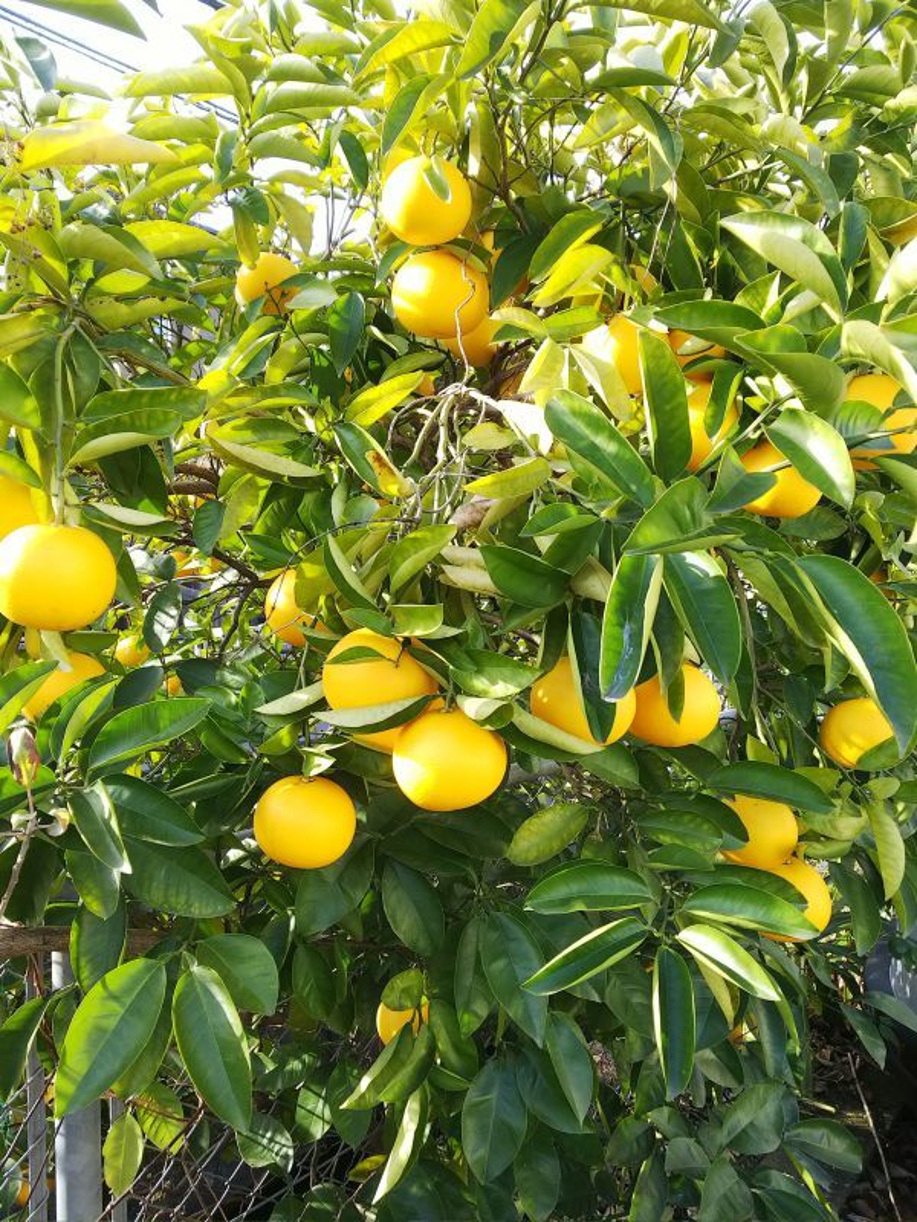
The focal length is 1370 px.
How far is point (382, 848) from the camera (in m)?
1.322
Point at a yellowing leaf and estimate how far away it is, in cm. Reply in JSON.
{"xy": [87, 147], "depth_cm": 108.6}
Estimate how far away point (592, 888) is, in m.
1.095
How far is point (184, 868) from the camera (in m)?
1.109
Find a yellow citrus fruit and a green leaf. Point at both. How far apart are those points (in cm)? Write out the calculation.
Yellow citrus fruit: pixel (375, 678), depth ≈ 105.8 cm
Green leaf: pixel (109, 1033), depth ≈ 100.8 cm
Difference across the image ≈ 32.3 cm
Depth difference = 105.8 - 100.8 = 5.0 cm
Total distance = sqrt(difference across the image^2 + depth difference^2) = sqrt(32.3^2 + 5.0^2) = 32.7 cm
